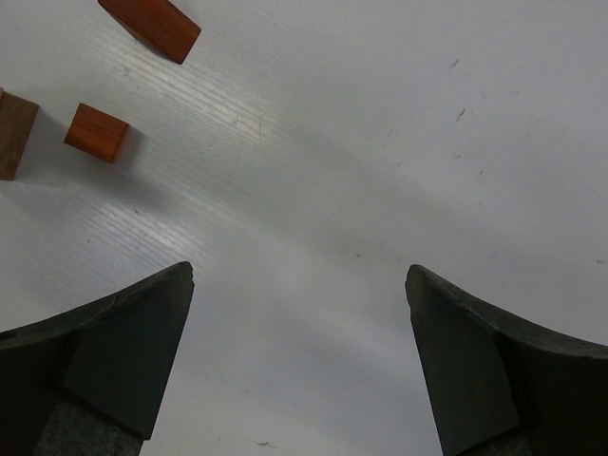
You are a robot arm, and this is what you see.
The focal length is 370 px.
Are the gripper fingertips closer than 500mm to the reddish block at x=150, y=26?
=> Yes
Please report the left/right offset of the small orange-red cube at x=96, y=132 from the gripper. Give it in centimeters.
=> Something like 14.1cm left.
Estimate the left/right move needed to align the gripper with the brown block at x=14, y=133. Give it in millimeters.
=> 202mm left to line up with the brown block at x=14, y=133.
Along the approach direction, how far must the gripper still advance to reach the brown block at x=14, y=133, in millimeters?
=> Roughly 130mm.
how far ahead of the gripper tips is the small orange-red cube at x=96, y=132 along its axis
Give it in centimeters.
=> Approx. 12.6cm.
